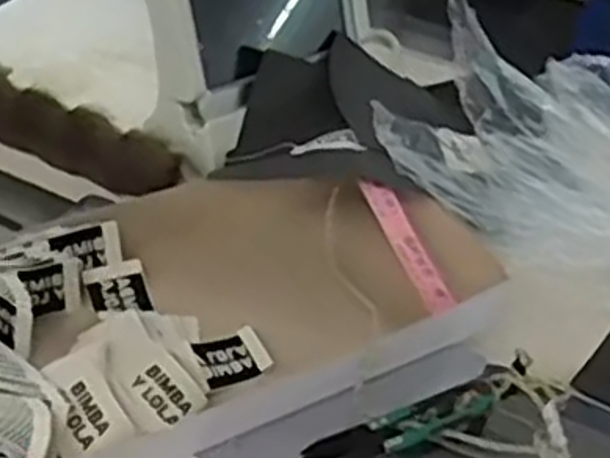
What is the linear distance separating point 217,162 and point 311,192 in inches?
3.24

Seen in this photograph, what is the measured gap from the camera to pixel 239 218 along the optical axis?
22.77 inches

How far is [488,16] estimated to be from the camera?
2.58 metres

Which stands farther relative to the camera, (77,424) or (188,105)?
(188,105)

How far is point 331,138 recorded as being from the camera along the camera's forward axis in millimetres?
611

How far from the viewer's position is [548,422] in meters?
0.50

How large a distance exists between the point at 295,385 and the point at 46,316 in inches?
5.69

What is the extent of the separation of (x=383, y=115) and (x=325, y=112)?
4.0 cm

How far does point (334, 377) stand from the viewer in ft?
1.62

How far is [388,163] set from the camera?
0.60 metres

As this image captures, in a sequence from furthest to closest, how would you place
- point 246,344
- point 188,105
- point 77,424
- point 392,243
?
point 188,105, point 392,243, point 246,344, point 77,424

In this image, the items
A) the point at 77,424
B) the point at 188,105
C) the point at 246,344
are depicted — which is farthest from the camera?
the point at 188,105

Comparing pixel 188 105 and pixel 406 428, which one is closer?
pixel 406 428

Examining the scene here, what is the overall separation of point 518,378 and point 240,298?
0.16m

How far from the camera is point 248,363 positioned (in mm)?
517

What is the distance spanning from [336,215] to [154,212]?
0.361 feet

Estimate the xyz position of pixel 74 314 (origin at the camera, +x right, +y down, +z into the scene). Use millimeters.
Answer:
(-127, 47, 532)

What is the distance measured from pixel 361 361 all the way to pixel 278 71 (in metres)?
0.23

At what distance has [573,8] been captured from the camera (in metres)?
2.27

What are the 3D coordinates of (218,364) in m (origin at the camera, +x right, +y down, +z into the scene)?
(-0.046, 0.072, 0.514)

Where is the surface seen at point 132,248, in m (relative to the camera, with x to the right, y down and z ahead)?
(-0.100, 0.011, 0.560)

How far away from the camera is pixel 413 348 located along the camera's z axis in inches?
20.27

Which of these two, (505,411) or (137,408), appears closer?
(137,408)
